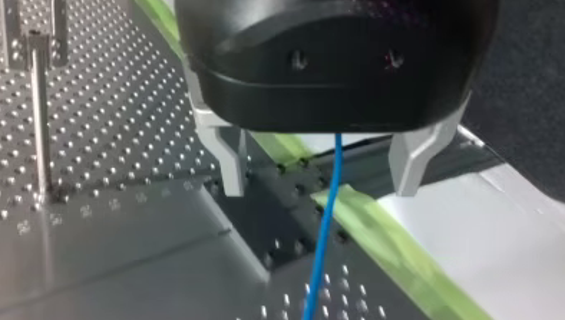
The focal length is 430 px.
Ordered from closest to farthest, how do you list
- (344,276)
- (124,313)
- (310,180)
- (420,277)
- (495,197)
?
(124,313), (344,276), (420,277), (310,180), (495,197)

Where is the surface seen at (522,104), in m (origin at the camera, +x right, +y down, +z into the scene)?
(0.300, -0.070, 0.545)

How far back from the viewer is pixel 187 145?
40.3 cm

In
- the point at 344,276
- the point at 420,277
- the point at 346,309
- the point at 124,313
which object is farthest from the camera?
the point at 420,277

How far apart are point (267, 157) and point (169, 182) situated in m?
0.10

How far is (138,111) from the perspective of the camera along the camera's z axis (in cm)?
42.4

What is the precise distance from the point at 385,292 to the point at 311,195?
10.7 centimetres

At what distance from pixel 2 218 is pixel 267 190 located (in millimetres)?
195

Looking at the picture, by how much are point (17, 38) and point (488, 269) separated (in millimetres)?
395

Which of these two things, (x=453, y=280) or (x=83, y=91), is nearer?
(x=453, y=280)

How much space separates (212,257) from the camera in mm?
312

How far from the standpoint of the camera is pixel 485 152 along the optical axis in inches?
22.23

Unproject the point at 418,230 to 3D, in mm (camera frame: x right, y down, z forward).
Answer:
(125, 65, 399)

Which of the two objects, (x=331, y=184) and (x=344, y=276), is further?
(x=331, y=184)

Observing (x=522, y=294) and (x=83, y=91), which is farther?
(x=83, y=91)

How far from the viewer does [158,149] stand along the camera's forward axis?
38.7 centimetres

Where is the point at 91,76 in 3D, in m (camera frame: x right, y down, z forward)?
(-0.193, -0.084, 0.445)

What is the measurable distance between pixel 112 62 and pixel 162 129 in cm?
12.4

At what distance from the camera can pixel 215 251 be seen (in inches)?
12.47

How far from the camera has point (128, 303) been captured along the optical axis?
0.879ft

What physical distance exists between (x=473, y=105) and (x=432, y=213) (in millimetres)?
240

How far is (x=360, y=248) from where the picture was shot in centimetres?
35.9

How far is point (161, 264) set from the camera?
0.30 m
